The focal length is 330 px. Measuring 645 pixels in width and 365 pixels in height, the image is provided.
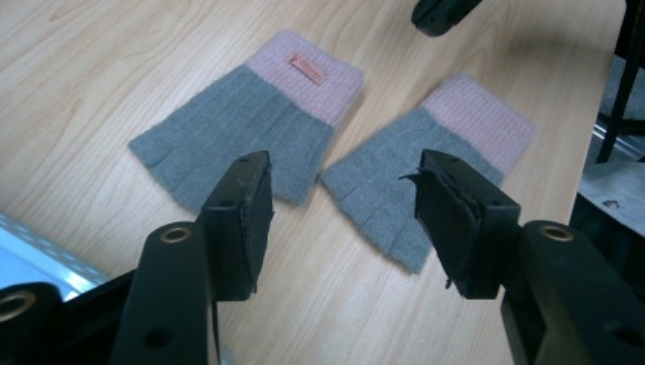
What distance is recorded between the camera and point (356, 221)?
0.729 ft

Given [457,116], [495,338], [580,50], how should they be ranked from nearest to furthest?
[495,338] → [457,116] → [580,50]

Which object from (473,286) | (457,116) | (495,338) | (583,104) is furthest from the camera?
(583,104)

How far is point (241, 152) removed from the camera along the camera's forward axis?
0.220 m

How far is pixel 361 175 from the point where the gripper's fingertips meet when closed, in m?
0.129

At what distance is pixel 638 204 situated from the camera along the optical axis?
10.99 inches

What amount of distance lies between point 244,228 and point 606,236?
31.2 cm

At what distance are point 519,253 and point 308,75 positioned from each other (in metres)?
0.201

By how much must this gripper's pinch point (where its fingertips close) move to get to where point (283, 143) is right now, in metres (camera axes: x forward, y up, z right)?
(0.120, 0.022, -0.032)

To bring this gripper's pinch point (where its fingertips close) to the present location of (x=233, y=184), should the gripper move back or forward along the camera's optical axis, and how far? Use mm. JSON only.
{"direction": "back", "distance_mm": 19}

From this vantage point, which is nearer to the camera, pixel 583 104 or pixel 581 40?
pixel 583 104

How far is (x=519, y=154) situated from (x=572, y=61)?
132mm

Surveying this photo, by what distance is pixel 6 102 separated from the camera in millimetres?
220

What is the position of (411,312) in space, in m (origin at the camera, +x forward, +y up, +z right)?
(0.215, -0.085, 0.058)

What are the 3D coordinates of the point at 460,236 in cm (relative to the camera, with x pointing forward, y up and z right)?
(8.4, -1.4, 3.5)

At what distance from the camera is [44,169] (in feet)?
0.687

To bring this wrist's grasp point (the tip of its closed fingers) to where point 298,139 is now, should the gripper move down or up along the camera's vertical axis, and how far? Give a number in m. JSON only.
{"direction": "up", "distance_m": 0.026}

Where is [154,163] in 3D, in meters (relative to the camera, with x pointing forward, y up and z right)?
(0.215, 0.013, -0.110)

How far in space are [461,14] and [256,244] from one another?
21.4 centimetres

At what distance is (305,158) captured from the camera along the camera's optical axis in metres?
0.228

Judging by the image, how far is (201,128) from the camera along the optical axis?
8.88 inches

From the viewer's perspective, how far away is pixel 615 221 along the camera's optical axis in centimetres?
27.0

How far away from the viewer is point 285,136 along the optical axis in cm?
23.0

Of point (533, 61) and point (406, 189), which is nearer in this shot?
point (406, 189)

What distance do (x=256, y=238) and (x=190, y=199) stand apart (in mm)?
137

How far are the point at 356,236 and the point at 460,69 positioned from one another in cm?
17.9

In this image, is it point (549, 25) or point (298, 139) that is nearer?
point (298, 139)
